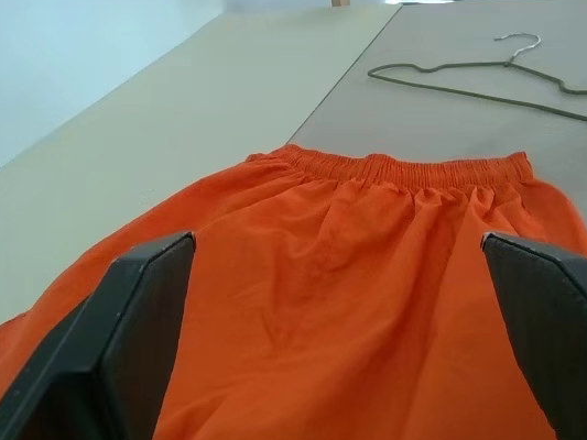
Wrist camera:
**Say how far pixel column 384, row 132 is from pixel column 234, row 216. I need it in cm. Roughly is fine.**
20cm

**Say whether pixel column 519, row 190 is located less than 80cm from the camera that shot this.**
yes

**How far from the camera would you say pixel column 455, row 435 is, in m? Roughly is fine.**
0.20m

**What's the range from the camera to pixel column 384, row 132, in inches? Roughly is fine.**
18in

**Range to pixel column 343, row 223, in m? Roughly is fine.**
0.32m

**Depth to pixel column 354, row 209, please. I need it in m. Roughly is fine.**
0.33m

